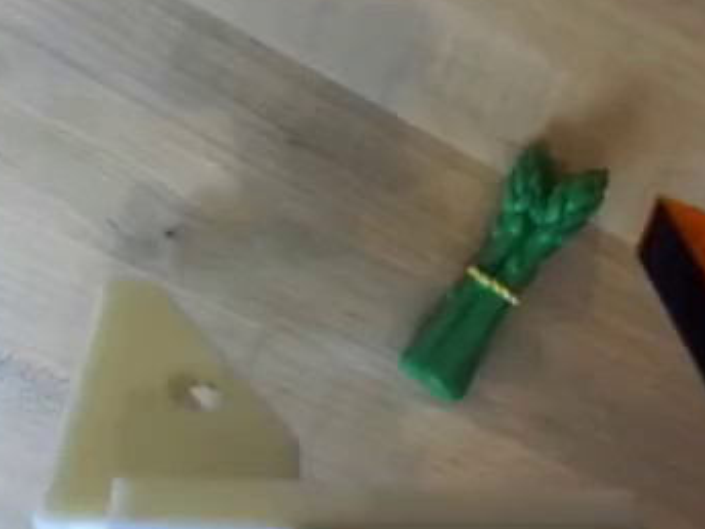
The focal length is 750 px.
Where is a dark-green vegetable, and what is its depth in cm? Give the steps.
Location: (505, 271)
Endpoints: (432, 391), (565, 170)
Apparent size = sqrt((565 - 432)^2 + (391 - 170)^2) = 258 px
True size: about 10.2 cm
Depth = focal length * true size / apparent size = 750 * 10.2 / 258 = 29.7 cm
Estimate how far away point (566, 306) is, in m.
0.30
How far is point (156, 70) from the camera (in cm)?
27.5
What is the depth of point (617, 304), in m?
0.30
